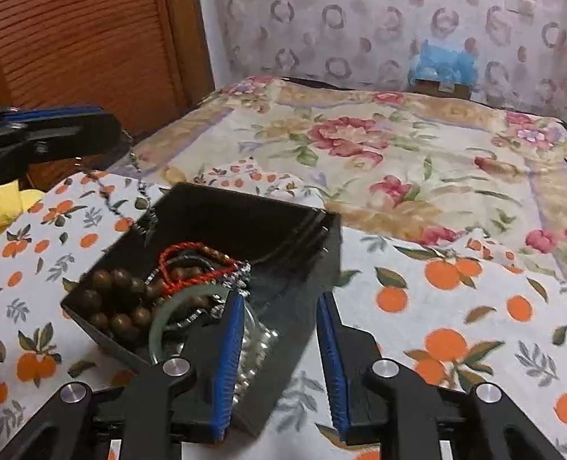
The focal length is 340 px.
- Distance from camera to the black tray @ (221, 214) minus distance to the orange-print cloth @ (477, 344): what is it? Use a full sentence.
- The range offset of the black tray @ (221, 214) beyond the orange-print cloth @ (477, 344) is 5.9 cm.
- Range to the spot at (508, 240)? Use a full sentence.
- The distance from the camera to the spot at (508, 240) is 60.4 cm.
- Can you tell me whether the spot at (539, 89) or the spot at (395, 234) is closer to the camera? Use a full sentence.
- Looking at the spot at (539, 89) and the spot at (395, 234), what sits nearer the lens is the spot at (395, 234).
